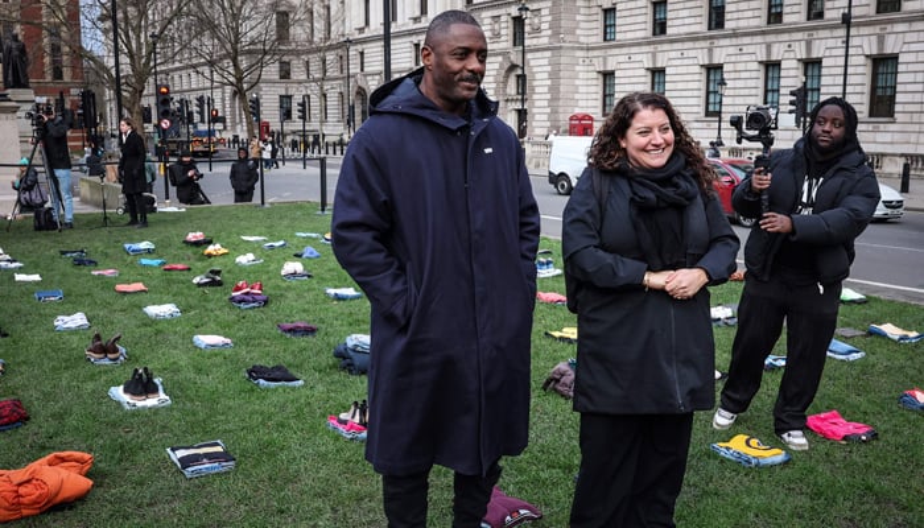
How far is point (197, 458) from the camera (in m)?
4.949
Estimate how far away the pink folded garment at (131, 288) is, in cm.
1013.3
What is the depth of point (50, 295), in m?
9.664
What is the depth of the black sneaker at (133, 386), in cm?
605.9
